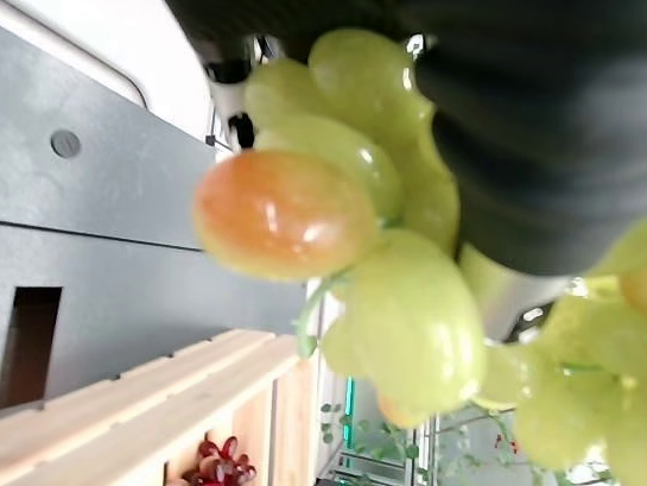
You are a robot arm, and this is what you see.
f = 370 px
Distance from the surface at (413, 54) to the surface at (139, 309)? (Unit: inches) Approximately 14.7 inches.
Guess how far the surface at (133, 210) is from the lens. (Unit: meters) Approximately 0.388 meters.
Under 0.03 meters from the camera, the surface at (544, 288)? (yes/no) No.
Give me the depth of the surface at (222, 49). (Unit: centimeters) Approximately 10.6 centimeters.
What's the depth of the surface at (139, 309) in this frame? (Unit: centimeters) Approximately 39.0 centimeters.
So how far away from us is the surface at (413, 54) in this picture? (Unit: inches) Approximately 4.1 inches.
